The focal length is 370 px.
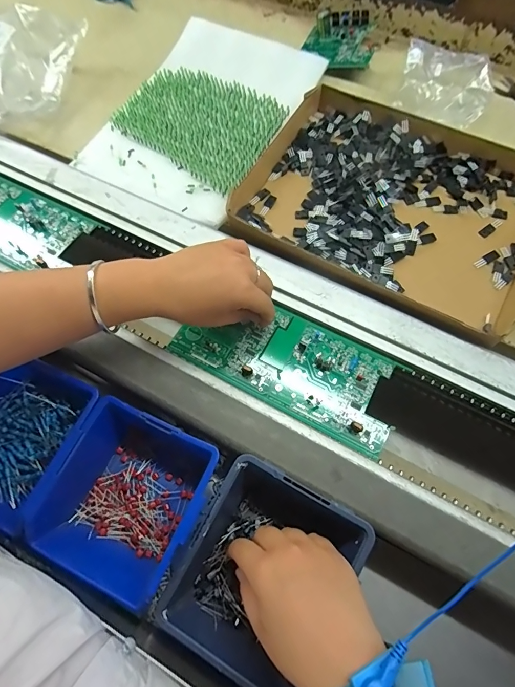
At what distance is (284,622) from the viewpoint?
0.234m

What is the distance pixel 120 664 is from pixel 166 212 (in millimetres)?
400

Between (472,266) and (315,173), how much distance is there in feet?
0.683

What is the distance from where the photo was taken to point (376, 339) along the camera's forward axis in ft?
1.188

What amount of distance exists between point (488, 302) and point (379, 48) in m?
0.420

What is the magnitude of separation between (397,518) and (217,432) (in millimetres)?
158

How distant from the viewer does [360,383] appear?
349 millimetres

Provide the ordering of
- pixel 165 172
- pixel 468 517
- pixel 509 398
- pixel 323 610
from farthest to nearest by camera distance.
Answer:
1. pixel 165 172
2. pixel 509 398
3. pixel 468 517
4. pixel 323 610

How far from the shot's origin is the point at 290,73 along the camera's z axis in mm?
526

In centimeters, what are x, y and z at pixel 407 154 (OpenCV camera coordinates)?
(17.7, -22.3, 44.1)

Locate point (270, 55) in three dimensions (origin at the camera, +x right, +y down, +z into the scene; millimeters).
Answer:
(17, -401, 520)

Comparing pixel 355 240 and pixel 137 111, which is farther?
pixel 137 111

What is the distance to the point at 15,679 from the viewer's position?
0.619 feet

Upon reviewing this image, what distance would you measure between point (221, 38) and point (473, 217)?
1.343 feet

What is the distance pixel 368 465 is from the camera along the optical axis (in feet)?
1.026

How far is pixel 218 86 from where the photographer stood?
49.9 centimetres

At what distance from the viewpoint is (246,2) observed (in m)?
0.591

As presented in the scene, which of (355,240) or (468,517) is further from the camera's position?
(355,240)

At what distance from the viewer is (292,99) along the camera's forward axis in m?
0.536

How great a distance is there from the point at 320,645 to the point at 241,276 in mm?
254

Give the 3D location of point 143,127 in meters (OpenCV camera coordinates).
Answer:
(-0.148, -0.278, 0.482)

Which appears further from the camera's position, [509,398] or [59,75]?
[59,75]

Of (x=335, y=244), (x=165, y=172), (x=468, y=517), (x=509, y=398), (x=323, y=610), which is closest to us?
(x=323, y=610)
